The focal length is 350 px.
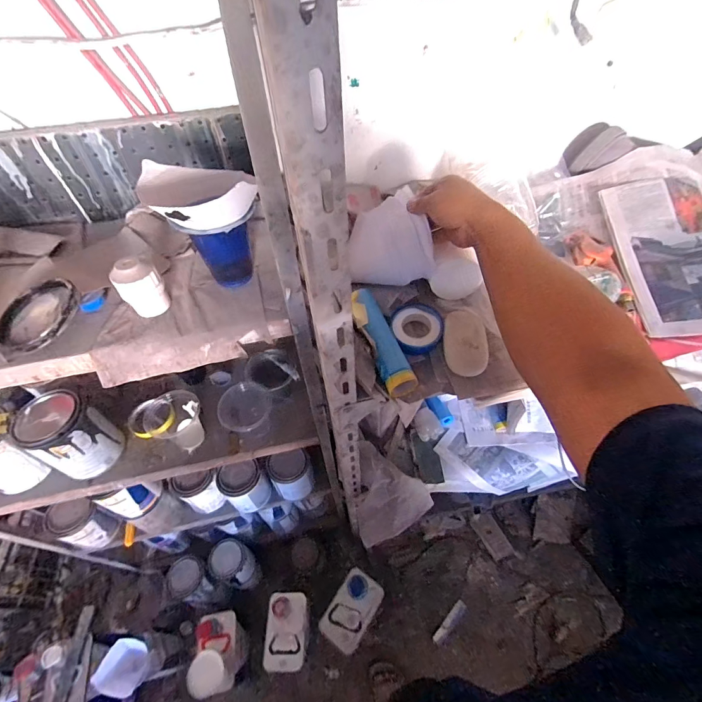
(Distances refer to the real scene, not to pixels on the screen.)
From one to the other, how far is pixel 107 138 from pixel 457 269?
1.685ft

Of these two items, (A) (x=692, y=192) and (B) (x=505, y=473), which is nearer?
(A) (x=692, y=192)

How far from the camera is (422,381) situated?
1.553 feet

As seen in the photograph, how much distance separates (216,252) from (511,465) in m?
0.816

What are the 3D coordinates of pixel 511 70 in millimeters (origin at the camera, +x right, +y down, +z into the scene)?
(250, -435, 550)

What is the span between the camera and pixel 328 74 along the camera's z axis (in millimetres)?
177

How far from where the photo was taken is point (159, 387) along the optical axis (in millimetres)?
789

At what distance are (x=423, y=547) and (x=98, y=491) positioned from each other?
1075 mm

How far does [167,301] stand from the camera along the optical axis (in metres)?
0.437

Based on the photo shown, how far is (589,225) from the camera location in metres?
0.598

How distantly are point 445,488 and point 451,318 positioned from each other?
54.4 centimetres

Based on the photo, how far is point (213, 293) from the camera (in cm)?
44.9

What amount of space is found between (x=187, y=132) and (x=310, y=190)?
1.294ft

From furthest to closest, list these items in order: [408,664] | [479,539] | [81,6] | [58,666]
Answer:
[479,539]
[408,664]
[58,666]
[81,6]

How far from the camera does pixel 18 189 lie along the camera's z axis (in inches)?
20.10

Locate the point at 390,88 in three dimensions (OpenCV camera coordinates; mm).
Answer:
(59, -389, 526)

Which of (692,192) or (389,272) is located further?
(692,192)

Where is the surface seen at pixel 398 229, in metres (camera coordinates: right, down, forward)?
(0.067, -0.170, 0.497)

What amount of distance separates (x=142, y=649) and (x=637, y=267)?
1.422 m

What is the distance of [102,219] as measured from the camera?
564mm

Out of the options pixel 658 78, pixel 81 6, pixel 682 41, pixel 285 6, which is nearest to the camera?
pixel 285 6

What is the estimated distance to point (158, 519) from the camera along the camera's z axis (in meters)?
0.891

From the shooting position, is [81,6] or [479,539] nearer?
[81,6]
